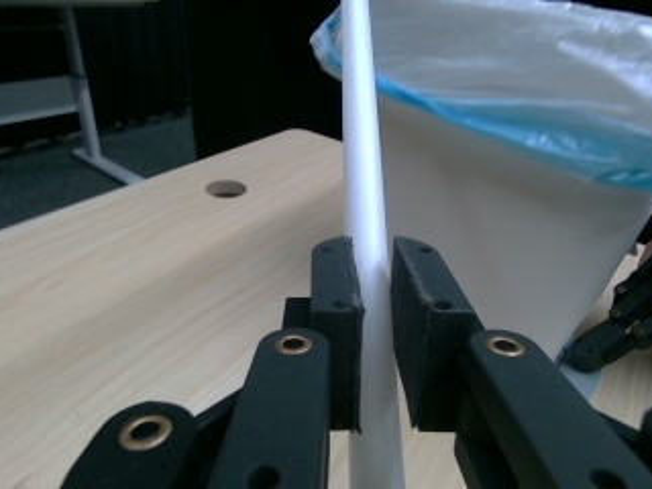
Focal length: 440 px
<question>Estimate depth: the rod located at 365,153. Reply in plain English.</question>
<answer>Seen from the camera, the rod located at 365,153 lies at a depth of 12.8 centimetres.</answer>
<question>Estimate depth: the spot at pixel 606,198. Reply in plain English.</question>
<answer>Seen from the camera, the spot at pixel 606,198 lies at a depth of 22.0 centimetres.</answer>
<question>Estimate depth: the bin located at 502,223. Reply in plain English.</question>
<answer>Seen from the camera, the bin located at 502,223 lies at a depth of 24.7 centimetres.</answer>
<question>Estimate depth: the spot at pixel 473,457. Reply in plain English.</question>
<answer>Seen from the camera, the spot at pixel 473,457 lies at a depth of 6.9 centimetres.</answer>
